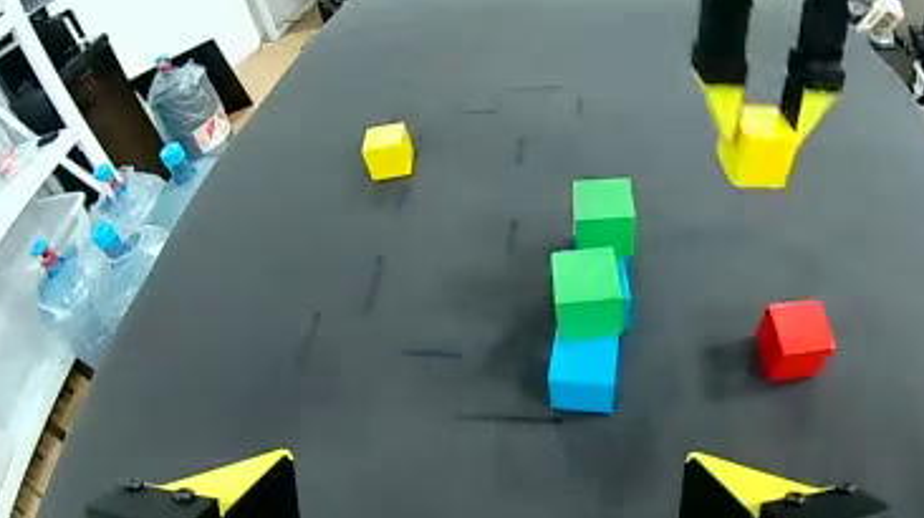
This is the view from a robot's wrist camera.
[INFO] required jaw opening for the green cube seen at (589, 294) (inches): 1.2
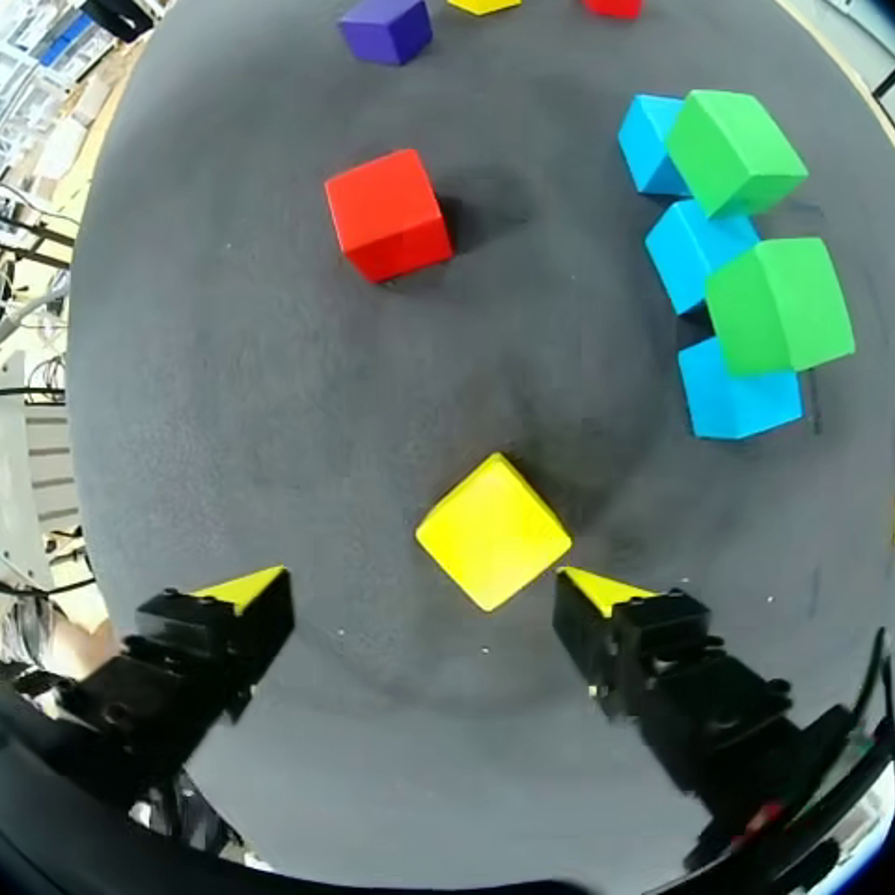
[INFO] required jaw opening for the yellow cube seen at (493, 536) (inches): 1.2
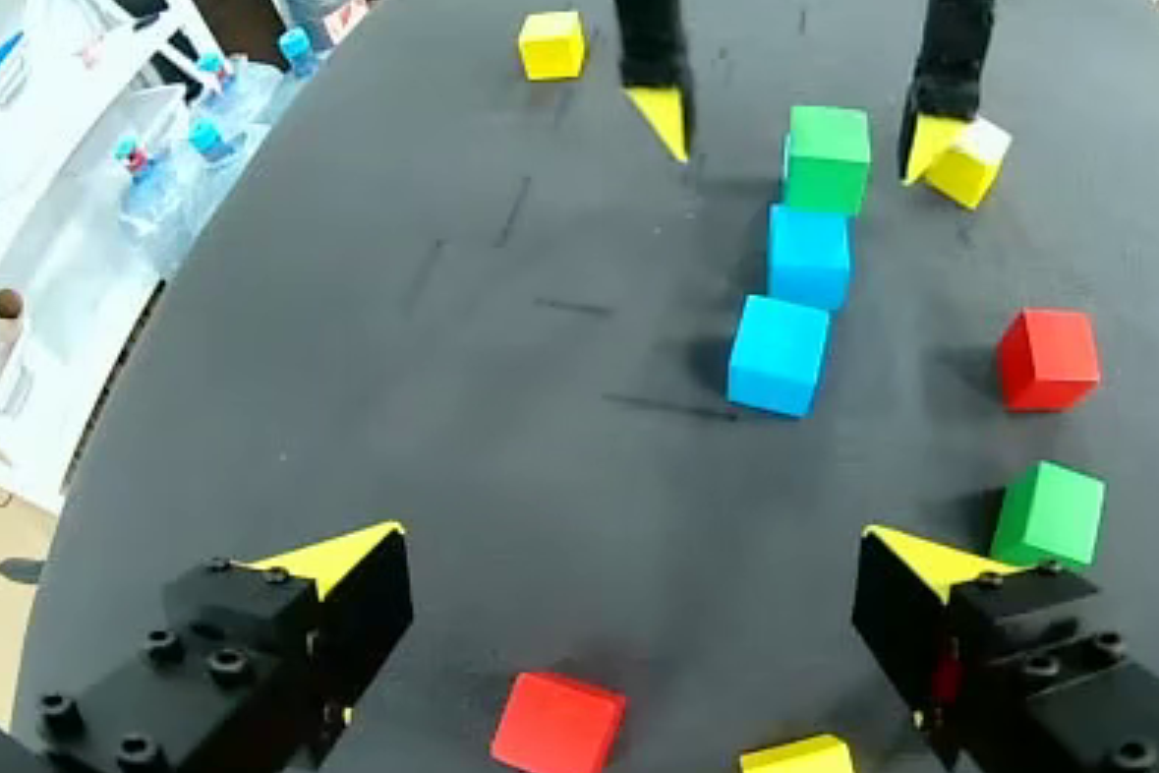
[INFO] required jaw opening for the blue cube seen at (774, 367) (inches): 1.2
